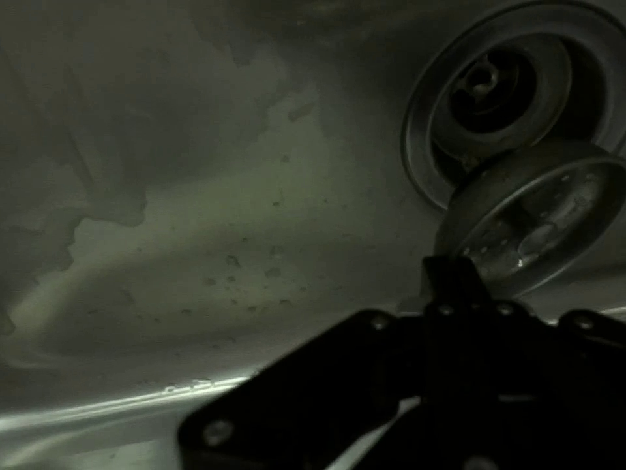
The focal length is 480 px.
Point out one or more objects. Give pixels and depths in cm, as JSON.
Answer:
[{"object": "stopper", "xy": [531, 219], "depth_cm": 18.6}]

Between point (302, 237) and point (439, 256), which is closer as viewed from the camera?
point (439, 256)

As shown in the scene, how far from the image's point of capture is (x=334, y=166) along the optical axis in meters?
0.23

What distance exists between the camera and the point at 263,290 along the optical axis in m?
0.28

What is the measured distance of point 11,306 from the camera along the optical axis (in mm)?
267

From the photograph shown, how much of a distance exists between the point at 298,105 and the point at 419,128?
0.06 metres

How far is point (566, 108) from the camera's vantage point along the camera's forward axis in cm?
22.8

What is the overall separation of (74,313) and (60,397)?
51 mm

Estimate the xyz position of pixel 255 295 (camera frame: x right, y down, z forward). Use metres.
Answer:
(-0.033, 0.035, 0.284)

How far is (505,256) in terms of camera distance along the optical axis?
19.8 cm

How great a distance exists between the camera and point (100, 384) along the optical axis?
0.933 feet

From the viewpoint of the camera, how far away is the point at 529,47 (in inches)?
8.12

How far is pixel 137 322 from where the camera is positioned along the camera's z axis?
0.29 metres

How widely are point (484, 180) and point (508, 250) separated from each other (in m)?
0.05

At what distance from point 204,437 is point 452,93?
188 millimetres

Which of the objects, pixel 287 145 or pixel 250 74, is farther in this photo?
pixel 287 145

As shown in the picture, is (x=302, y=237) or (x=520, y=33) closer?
(x=520, y=33)

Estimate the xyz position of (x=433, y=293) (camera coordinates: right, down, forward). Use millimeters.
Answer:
(36, 18, 142)
